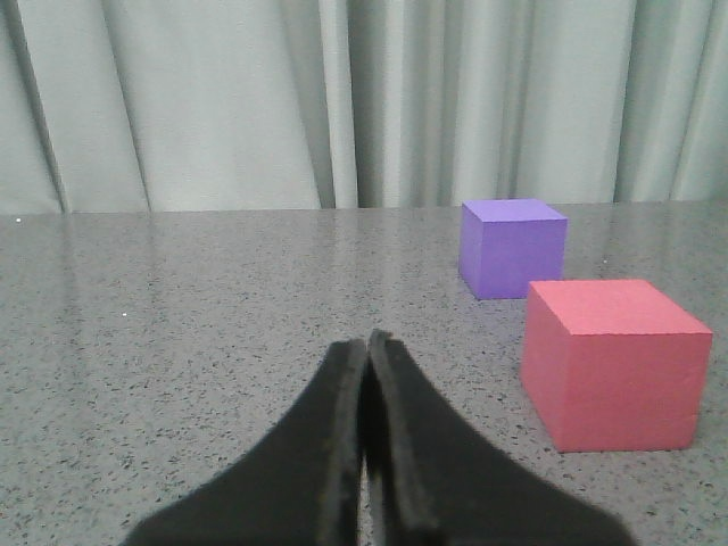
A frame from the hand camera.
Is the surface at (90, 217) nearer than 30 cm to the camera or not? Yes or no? no
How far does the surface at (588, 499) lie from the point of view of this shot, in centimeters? 23.1 cm
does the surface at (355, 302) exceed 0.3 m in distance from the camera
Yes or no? yes
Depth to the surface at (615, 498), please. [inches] 8.8 in
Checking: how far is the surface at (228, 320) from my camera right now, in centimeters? 38.0 cm
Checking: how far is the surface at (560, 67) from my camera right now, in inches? 24.8 in
